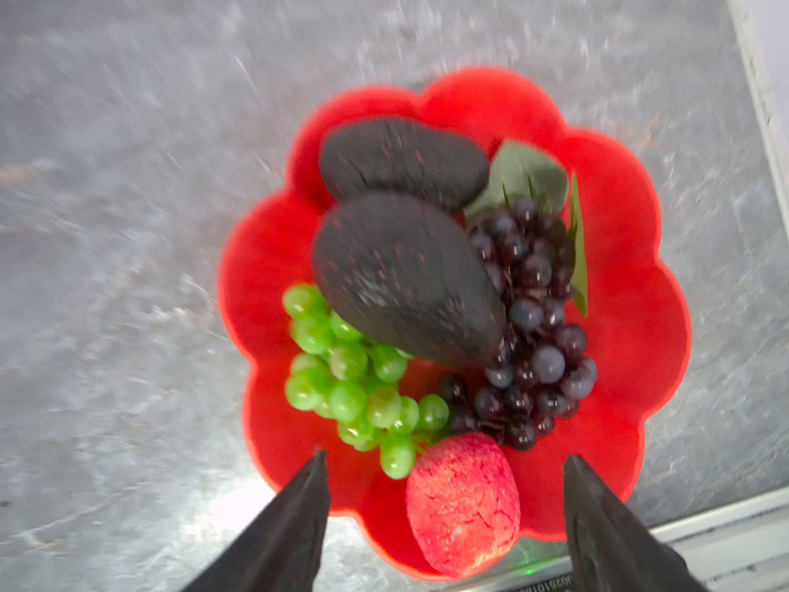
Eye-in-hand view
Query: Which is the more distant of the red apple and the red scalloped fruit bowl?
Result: The red scalloped fruit bowl lies farther out.
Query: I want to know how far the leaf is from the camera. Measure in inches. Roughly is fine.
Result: 7 in.
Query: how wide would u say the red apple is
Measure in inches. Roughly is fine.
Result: Best guess: 2 in.
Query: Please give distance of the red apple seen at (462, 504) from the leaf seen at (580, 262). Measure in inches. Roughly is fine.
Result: That's roughly 5 in.
